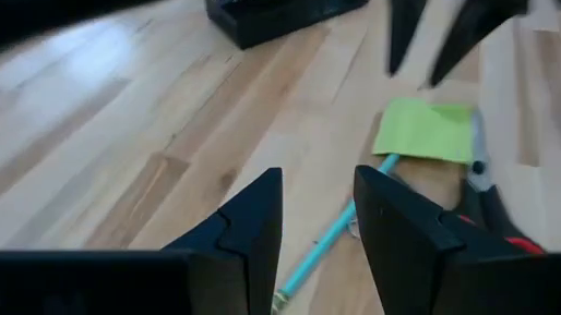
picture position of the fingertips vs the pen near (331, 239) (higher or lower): higher
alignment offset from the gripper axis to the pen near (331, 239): right 18 mm, down 101 mm
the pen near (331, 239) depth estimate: 239 mm
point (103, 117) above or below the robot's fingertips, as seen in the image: above
